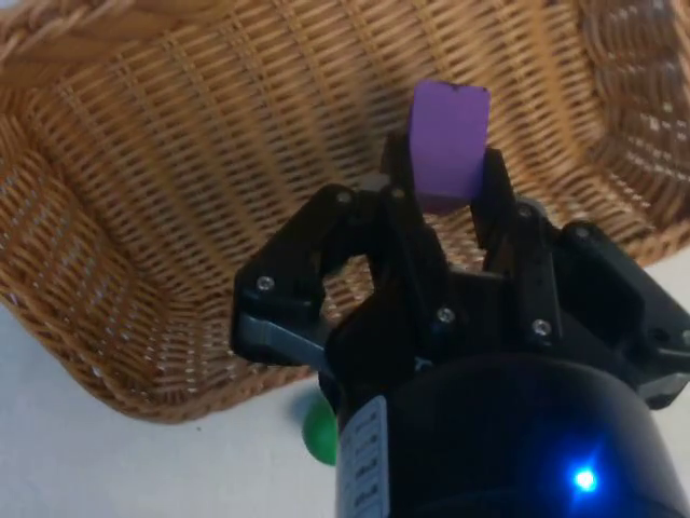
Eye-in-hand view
1. Does the block fit in 2.4 in of space side to side? Reply YES or NO.
YES
2. What's the span of the block along its longest direction (inches)? Digits only.
1.7
